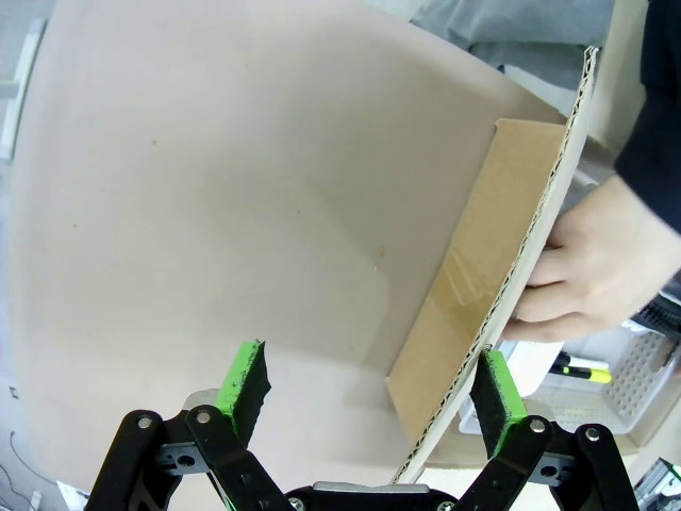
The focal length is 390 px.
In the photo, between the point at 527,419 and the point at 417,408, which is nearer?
the point at 527,419

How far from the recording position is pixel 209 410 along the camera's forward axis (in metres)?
0.101

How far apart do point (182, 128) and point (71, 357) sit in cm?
24.1

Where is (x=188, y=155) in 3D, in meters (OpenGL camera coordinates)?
(-0.109, 0.076, -0.257)

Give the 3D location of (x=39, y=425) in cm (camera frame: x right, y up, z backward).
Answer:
(-35.1, -19.1, -32.2)

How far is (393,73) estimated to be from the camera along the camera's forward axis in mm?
256

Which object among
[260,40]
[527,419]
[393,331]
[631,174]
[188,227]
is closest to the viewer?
[527,419]

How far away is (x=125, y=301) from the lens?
0.945 ft

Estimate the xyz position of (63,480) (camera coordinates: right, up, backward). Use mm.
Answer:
(-371, -294, -359)

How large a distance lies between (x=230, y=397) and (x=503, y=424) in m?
0.084

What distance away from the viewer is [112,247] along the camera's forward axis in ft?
0.889

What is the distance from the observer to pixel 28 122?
0.222m

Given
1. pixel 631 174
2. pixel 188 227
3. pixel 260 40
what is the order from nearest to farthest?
pixel 631 174 < pixel 260 40 < pixel 188 227

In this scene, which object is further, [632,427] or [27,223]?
[632,427]

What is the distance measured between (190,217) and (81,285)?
12.1cm

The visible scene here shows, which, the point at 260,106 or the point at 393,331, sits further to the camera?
the point at 393,331

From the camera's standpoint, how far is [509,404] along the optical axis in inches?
4.20

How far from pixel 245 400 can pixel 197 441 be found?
2.9 cm

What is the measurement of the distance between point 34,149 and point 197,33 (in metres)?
0.161

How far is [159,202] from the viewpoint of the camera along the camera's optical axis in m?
0.265

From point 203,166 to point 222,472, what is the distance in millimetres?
230

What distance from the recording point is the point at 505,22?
0.836 ft

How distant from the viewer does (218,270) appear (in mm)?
291
